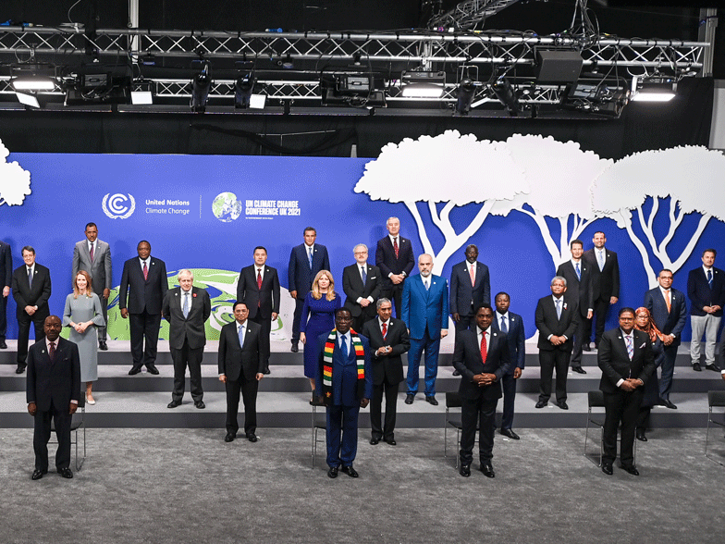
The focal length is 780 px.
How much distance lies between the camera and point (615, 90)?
993 cm

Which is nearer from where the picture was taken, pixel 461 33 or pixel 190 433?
pixel 190 433

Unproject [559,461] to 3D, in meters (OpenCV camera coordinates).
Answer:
(1.71, 1.67, 7.19)

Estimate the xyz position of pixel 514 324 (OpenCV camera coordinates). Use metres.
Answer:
(1.38, 0.48, 7.48)

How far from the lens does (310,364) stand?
24.9 feet

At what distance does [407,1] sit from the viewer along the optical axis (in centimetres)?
1129

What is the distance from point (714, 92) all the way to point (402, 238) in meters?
5.40

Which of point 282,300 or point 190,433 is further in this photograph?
point 282,300

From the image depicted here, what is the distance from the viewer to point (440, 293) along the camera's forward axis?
8348 millimetres

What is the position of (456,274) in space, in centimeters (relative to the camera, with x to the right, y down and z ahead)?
(101, 2, 890)

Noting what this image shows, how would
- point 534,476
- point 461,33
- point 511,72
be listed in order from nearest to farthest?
point 534,476, point 461,33, point 511,72

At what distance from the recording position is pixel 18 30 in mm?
8044

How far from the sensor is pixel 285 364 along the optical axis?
31.3 ft

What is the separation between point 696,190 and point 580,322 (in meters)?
3.23

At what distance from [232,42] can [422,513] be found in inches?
283

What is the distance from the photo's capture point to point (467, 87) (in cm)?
958

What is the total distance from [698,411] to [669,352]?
654 mm

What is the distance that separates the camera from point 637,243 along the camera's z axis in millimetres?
11362

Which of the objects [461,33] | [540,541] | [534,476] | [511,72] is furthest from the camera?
[511,72]

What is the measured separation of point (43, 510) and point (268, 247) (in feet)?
18.2

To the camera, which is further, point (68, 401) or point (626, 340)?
point (626, 340)

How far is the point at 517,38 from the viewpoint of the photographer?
8.96 metres

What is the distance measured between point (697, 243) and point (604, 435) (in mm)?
5513
